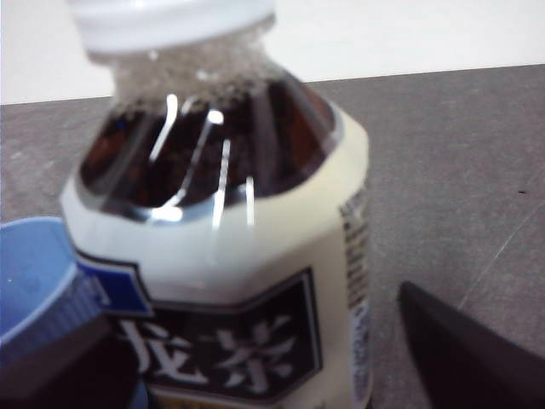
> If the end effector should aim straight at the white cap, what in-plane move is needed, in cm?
Depth aside, aligning with the white cap needs a move of 2.4 centimeters to the left and 7.6 centimeters up.
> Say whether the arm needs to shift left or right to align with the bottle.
Relative to the gripper, the bottle is on the left.
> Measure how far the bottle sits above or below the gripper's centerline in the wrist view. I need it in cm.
Looking through the wrist camera, the vertical separation between the gripper's forward line and the bottle is 5.0 centimeters up.
